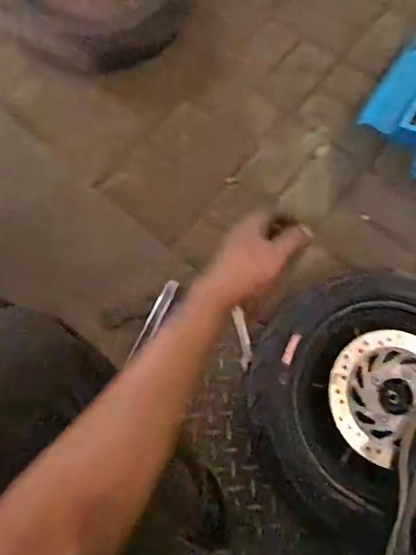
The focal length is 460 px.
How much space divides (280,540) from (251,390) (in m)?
0.237

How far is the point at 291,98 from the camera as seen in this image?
3.232 feet

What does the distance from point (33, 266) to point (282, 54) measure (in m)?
0.729

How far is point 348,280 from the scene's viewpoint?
83.2cm

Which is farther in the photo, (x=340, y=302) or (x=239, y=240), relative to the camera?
(x=340, y=302)

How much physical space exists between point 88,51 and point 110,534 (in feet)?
3.147

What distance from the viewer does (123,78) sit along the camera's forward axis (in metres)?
1.001

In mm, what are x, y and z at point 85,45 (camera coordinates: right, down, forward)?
(-265, -508, 1000)

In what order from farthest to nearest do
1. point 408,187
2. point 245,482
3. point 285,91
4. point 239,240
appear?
point 285,91 > point 408,187 > point 245,482 > point 239,240

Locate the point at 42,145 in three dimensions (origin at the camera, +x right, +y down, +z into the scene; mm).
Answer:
(-361, -293, 1036)

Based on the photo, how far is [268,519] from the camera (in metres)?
0.788

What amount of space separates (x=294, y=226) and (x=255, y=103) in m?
0.594

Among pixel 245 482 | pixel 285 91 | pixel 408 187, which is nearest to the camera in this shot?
pixel 245 482

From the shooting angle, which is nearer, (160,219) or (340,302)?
(340,302)

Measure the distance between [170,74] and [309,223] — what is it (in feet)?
1.449

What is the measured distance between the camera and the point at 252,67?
99.8 cm

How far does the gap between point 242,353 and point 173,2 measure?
2.479ft

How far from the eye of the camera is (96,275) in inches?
40.27

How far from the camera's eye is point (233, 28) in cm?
102.4

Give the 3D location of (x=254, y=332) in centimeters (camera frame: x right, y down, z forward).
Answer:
(8.8, 9.8, 84.6)

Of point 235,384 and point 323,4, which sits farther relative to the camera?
point 323,4

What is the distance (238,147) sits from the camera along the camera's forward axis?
963 millimetres

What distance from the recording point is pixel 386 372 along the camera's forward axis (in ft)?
2.446
